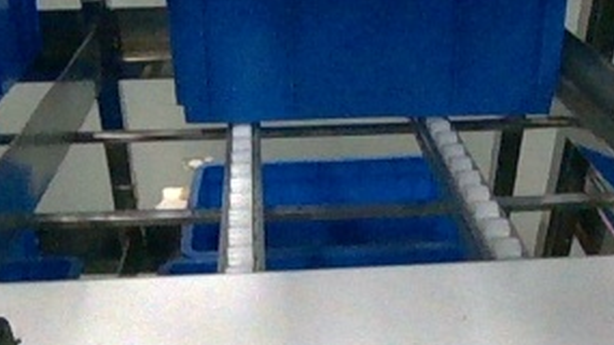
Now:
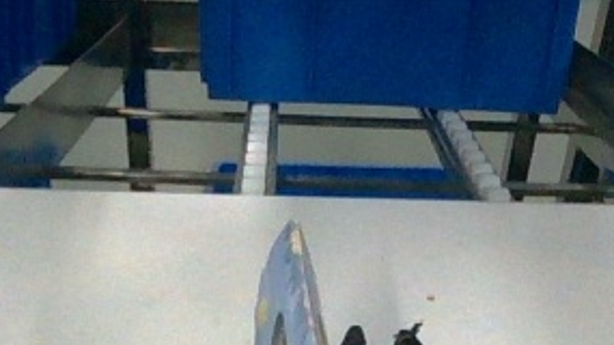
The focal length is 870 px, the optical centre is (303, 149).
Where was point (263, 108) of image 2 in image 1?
[244, 131]
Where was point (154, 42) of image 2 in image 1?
[124, 50]
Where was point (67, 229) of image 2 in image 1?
[45, 333]
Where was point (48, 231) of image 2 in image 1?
[24, 337]
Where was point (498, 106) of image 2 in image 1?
[488, 111]
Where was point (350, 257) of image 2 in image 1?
out of view
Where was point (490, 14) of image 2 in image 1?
[475, 17]
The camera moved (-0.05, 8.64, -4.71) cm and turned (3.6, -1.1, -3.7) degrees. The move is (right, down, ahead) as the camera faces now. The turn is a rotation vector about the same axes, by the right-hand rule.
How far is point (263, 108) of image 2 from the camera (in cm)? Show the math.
Match in image 1: (244, 131)
Lens distortion: small
Corrected for the turn = (244, 131) rotated by (-3.6, 1.1, 3.7) degrees = (260, 182)
Parallax in y = 182 - 108 = 74 px
Pixels from centre = 182 - 149 = 33 px
Depth = (focal length * move down - pixels from centre * move ahead) / parallax = (870 * 8.64 - 33 * (-4.71)) / 74 = (7516.8 - (-155.43)) / 74 = 7672.23 / 74 = 103.7 cm
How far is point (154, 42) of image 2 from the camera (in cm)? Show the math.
Match in image 1: (124, 50)
Lens distortion: small
Corrected for the turn = (124, 50) rotated by (-3.6, 1.1, 3.7) degrees = (147, 95)
Parallax in y = 95 - 42 = 53 px
Pixels from centre = 95 - 149 = -54 px
Depth = (focal length * move down - pixels from centre * move ahead) / parallax = (870 * 8.64 - (-54) * (-4.71)) / 53 = (7516.8 - 254.34) / 53 = 7262.46 / 53 = 137.0 cm
